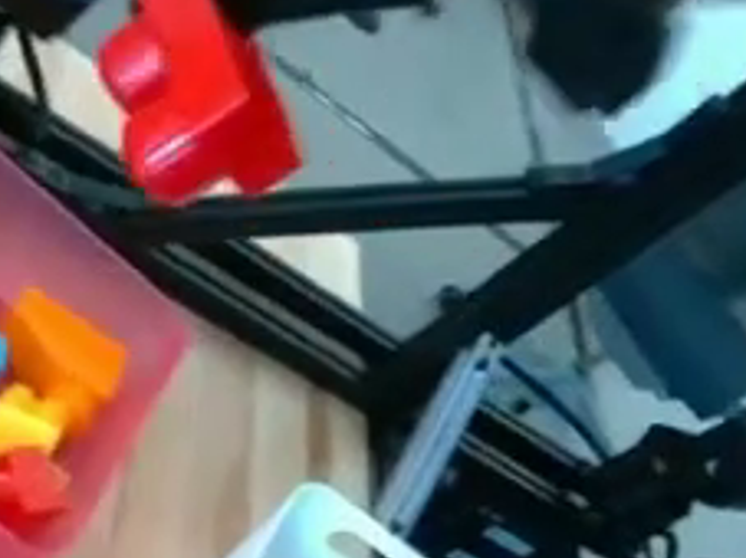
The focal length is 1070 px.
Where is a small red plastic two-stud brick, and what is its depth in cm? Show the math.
Position in the image: (182, 70)
Edge pixels: (124, 106), (258, 53)
Size in pixels = √((258 − 124)² + (106 − 53)²) = 144 px
True size ≈ 3.7 cm
Distance from the camera = focal length × true size / size in pixels = 1070 × 3.7 / 144 = 27.5 cm
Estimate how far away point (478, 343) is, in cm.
68.0
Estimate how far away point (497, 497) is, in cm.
79.6
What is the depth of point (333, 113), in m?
2.880
